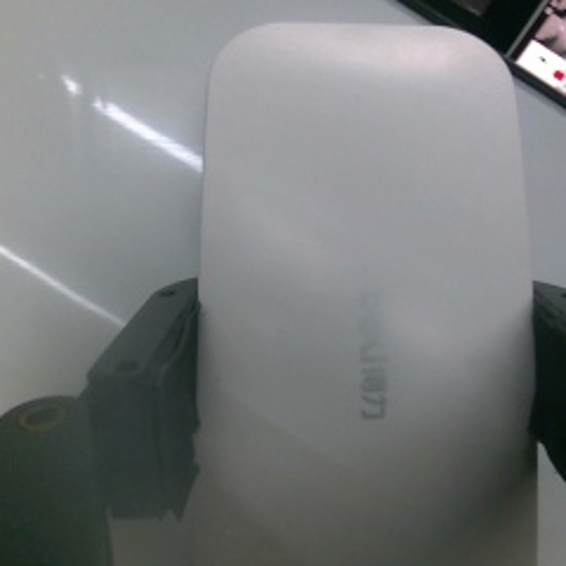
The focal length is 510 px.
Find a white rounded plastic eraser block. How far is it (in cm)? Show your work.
Pixel: (366, 449)
Edges: (201, 294), (531, 294)
Apparent size = 531 - 201 = 330 px
Real size ≈ 5.7 cm
Depth = focal length · real size / apparent size = 510 · 5.7 / 330 = 8.8 cm
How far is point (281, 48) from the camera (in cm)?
9.7
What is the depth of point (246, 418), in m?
0.086
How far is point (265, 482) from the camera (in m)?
0.085
